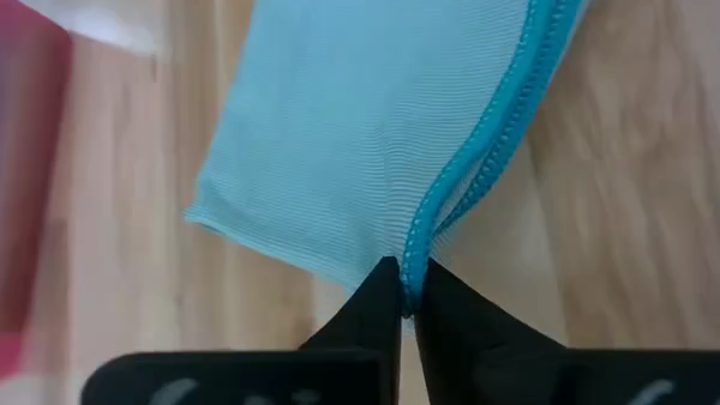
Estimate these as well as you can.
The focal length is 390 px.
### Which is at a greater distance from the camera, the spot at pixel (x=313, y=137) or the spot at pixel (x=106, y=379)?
The spot at pixel (x=313, y=137)

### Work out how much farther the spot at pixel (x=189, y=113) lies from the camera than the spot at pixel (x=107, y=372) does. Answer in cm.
16.8 centimetres

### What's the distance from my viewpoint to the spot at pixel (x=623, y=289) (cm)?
10.6 centimetres

